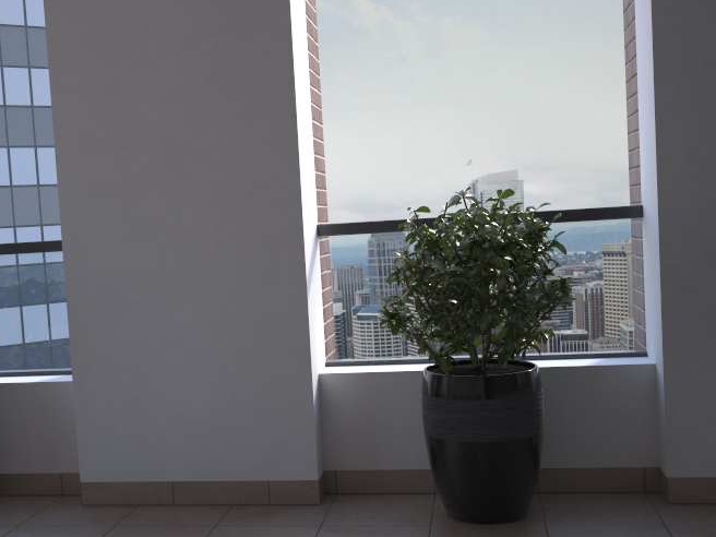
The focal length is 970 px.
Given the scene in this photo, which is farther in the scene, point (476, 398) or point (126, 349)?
point (126, 349)

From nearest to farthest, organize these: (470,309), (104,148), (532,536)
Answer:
(532,536), (470,309), (104,148)

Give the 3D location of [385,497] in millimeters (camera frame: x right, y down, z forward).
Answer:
(111, 916, 3872)

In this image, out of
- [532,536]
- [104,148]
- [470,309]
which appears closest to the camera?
[532,536]

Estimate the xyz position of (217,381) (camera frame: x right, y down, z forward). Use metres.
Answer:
(-0.56, 0.45, 3.82)

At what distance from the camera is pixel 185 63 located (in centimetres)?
376

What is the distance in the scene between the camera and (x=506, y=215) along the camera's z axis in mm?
3431

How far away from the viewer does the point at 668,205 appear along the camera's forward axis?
11.7 ft

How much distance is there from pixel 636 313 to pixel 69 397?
2.38 m

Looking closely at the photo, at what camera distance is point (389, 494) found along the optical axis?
3900 millimetres

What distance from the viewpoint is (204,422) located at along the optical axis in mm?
3834

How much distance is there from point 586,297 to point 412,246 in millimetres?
730

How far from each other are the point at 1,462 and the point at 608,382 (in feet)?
8.42

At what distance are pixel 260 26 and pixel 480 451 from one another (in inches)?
70.4

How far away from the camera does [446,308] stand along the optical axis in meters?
3.49

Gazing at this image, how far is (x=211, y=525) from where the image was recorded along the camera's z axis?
3587mm

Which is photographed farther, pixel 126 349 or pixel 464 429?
pixel 126 349

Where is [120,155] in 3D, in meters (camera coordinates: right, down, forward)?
(-0.95, -0.45, 3.82)

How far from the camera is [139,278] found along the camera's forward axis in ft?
12.6

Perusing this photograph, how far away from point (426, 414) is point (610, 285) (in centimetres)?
98

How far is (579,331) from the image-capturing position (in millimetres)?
3980

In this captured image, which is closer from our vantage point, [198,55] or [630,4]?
[198,55]

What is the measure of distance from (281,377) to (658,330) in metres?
1.43
